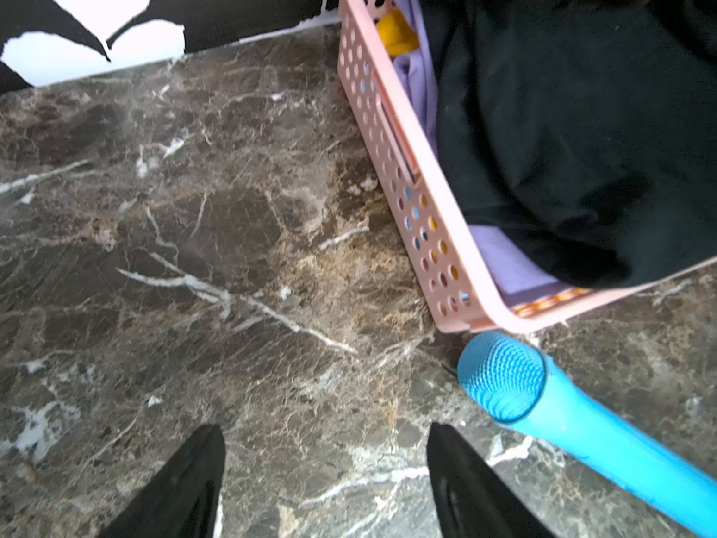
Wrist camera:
(1) Does the blue microphone lie left or right of the jaws? Format: JSON
Solution: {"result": "right"}
(2) Sideways and up-down adjustment to point the claw at the pink basket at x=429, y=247, in inches? Format: JSON Use signs: + is right and up.
Solution: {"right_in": 2.6, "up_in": 0.3}
(3) How far does the TCP still need to travel forward to reach the level of the blue microphone, in inches? Format: JSON
Solution: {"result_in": 2.5}
(4) If the hand keeps moving straight where it points, how far until the fingertips are level with the pink basket, in inches? Format: JSON
Solution: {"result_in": 4.6}
